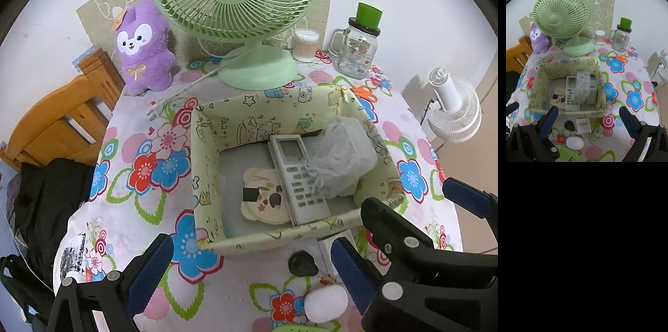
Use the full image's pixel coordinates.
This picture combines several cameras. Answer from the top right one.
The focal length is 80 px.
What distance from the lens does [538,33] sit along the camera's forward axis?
0.307m

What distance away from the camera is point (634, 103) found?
0.234 m

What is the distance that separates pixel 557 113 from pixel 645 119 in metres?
0.298

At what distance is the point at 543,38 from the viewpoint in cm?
34.2

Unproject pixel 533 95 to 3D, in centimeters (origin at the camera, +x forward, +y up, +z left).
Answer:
(17.6, -3.8, 15.1)

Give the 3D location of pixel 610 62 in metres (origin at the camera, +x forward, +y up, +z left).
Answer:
(0.333, 0.086, -0.106)

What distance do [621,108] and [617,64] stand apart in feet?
0.881

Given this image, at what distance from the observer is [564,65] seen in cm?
22.7

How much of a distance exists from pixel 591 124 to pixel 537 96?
0.612 feet

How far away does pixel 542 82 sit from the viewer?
0.731 ft

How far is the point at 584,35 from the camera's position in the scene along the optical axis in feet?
1.413

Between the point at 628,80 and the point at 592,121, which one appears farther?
the point at 628,80

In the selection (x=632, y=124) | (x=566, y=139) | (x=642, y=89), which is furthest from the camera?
(x=642, y=89)

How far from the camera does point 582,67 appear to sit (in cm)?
24.0

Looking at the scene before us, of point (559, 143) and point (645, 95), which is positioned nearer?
point (559, 143)

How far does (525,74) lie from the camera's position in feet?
1.105

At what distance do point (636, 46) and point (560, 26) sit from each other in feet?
1.815
